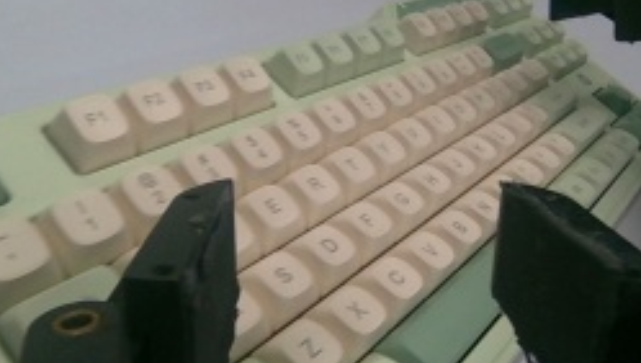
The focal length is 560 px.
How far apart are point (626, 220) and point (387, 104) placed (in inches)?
6.03

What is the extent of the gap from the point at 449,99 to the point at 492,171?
0.123ft

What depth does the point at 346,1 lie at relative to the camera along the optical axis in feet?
1.164

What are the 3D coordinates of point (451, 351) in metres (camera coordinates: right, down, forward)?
(0.036, 0.046, 0.149)

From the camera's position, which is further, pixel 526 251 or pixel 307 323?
pixel 307 323

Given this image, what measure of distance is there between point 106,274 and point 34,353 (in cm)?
6.1

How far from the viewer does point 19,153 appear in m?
0.144

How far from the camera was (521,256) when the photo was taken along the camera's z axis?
0.311 feet

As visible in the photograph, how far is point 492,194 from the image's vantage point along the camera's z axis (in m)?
0.205

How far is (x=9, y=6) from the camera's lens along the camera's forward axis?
0.776 ft

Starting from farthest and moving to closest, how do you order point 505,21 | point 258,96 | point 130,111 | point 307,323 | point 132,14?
point 505,21 > point 132,14 > point 258,96 > point 130,111 > point 307,323

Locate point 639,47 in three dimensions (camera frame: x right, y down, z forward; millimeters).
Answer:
(275, -115, 490)

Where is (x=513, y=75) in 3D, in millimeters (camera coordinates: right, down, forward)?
(95, -52, 279)

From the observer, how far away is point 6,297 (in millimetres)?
114

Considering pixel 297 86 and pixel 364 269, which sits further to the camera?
pixel 297 86

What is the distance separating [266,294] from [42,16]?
17.5 cm

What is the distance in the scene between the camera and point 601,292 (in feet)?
0.239

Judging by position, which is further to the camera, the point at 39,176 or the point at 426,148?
the point at 426,148

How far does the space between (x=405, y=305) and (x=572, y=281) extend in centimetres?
7.6

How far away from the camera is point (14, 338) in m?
0.110

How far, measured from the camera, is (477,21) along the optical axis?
30.2cm

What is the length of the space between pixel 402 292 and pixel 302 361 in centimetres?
3.9

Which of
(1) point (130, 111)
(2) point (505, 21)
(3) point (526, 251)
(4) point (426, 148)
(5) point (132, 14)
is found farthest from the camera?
(2) point (505, 21)
